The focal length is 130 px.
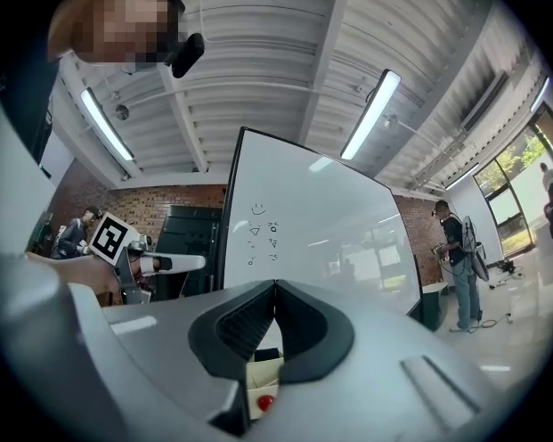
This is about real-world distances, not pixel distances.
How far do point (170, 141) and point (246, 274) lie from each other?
2215 millimetres

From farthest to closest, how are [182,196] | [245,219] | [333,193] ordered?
[182,196] → [333,193] → [245,219]

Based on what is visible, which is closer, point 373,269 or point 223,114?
point 373,269

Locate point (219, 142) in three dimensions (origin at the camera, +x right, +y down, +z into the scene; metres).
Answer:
(-0.776, -1.058, 1.582)

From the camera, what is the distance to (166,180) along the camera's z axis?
1774 mm

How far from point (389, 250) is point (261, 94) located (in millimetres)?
1702

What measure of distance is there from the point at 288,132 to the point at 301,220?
1565 mm

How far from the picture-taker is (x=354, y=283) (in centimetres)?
38.9

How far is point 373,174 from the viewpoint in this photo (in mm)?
1970

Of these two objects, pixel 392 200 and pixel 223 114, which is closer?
pixel 392 200

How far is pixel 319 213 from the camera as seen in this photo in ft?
1.47

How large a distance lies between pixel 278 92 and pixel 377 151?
1689 millimetres

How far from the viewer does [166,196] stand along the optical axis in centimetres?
164.4

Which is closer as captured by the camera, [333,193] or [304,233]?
[304,233]

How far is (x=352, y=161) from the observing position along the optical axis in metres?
1.89

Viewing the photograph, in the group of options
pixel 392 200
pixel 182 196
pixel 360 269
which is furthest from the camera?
pixel 182 196

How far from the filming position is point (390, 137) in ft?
4.49

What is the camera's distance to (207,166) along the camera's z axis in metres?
1.94

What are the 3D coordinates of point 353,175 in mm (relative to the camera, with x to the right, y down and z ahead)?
(427, -250, 665)

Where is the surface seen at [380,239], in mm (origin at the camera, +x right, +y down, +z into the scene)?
(496, 91, 542)

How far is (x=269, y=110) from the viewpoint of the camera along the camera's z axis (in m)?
1.23

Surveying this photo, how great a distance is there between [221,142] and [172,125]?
0.70 m

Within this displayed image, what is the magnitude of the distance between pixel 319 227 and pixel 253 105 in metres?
1.53
